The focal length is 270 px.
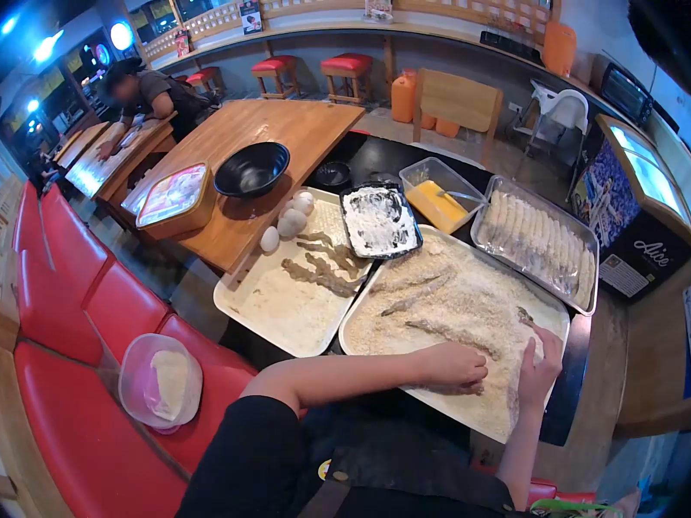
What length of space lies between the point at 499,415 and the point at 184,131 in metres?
1.67

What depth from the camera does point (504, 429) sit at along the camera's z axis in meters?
0.32

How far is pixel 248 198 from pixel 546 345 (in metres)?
0.62

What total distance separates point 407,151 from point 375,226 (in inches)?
13.97

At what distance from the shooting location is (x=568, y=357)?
1.192ft

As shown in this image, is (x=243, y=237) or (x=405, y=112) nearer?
(x=243, y=237)

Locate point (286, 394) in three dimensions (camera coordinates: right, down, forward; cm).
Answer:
(-7.1, 16.5, 28.7)

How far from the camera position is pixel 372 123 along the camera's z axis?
210.0cm

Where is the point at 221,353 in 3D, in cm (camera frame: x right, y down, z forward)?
(-36.3, 27.5, 67.8)

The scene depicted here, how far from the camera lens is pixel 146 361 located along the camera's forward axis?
23.96 inches

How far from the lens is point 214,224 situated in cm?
51.3

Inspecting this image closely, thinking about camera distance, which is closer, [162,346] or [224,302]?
[224,302]

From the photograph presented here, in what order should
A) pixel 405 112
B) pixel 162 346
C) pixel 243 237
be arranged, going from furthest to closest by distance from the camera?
1. pixel 405 112
2. pixel 162 346
3. pixel 243 237

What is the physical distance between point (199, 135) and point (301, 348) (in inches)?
32.00

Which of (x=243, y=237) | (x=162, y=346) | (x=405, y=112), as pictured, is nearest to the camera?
(x=243, y=237)

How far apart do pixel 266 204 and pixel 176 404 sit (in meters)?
0.60

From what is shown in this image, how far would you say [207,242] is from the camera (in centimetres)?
48.9

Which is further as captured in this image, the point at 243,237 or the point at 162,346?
the point at 162,346

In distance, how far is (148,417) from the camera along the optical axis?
0.49 metres

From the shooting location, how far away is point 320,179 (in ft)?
2.06

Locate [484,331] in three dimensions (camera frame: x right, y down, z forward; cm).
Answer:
(25.2, 12.7, 41.6)

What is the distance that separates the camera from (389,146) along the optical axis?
0.74 m

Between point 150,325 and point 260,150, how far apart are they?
0.72 m
